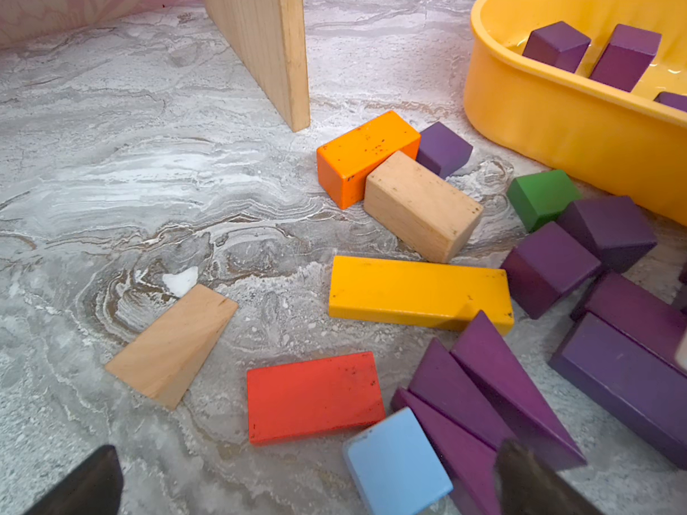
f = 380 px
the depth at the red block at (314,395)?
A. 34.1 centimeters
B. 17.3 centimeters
B. 17.3 centimeters
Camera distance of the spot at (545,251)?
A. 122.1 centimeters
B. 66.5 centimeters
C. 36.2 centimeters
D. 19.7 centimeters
D. 19.7 centimeters
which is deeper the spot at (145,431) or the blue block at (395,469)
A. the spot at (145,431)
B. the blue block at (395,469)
A. the spot at (145,431)
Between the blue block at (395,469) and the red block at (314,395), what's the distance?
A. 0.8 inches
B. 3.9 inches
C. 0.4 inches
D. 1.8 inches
D. 1.8 inches
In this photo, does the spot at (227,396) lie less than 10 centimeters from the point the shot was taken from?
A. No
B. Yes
A. No
